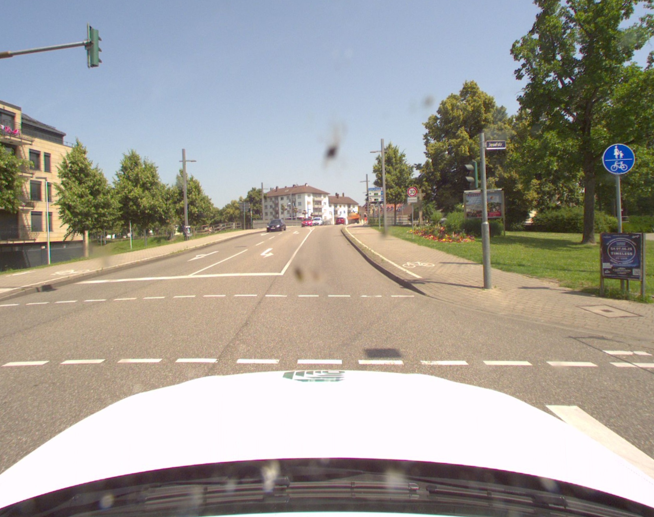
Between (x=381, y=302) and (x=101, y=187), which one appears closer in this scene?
(x=381, y=302)

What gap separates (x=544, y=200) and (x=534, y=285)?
37917 millimetres

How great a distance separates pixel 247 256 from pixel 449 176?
29891 mm

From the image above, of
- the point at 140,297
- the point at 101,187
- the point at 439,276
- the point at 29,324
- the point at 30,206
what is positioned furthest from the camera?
the point at 30,206

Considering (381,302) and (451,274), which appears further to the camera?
(451,274)

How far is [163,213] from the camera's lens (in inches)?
1192

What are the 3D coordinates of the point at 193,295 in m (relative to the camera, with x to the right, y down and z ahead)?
(-3.14, 0.84, 8.86)

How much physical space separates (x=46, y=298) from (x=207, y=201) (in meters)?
30.9

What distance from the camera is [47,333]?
6035 millimetres

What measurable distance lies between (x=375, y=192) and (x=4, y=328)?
3390 centimetres

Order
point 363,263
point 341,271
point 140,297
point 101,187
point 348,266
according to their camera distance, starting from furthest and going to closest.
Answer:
point 101,187 > point 363,263 > point 348,266 > point 341,271 > point 140,297

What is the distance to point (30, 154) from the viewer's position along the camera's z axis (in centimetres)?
3158

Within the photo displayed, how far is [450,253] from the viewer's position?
15.3 m

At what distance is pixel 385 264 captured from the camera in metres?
13.4

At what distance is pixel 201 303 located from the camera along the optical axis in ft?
25.9

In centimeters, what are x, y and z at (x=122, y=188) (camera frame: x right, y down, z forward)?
(-1565, -527, 2815)

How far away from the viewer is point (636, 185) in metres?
23.4

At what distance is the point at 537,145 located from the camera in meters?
20.0

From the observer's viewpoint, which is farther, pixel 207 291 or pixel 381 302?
pixel 207 291

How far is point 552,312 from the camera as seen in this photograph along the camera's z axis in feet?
22.8

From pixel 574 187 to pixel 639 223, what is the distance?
26.8 feet

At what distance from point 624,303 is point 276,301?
260 inches

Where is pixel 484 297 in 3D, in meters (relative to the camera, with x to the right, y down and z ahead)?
(3.27, 0.77, 8.22)
